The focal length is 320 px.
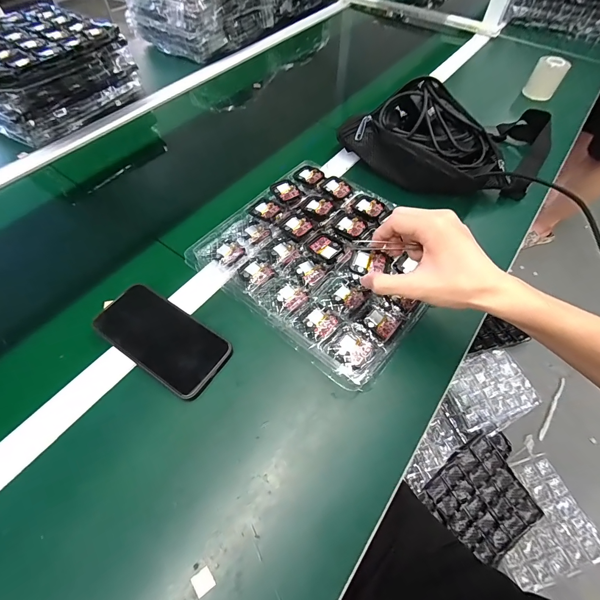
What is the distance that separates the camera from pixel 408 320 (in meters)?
0.386

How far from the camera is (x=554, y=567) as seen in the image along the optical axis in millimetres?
817

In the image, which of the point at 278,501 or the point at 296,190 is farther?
the point at 296,190

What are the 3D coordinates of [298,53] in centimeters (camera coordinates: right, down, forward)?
(-0.5, -80.3, 103.5)

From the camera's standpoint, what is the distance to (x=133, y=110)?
0.695m

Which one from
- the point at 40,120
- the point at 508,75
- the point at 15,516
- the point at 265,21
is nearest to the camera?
the point at 15,516

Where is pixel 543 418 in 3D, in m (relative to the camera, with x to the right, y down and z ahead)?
(0.771, 0.374, 1.008)

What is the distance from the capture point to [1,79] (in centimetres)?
50.4

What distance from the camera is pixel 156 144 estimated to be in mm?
766

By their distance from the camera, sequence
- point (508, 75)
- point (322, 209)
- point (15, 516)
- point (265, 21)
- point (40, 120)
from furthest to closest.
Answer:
point (265, 21) > point (508, 75) > point (40, 120) > point (322, 209) > point (15, 516)

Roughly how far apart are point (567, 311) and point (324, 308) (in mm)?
240

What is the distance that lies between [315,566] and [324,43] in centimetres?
139.1

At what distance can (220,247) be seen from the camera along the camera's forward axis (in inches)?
17.48

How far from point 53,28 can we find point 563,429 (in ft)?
5.309

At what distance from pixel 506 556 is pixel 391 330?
2.903ft

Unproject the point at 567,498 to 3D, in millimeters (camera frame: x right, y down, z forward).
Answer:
(750, 556, 893)

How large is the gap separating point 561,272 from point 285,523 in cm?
172.2

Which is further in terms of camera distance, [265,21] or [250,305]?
[265,21]

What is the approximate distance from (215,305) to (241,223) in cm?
13.5

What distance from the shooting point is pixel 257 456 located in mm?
321

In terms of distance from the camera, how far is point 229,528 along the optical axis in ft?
0.945

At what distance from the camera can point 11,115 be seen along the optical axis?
0.542m

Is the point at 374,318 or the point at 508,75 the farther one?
the point at 508,75
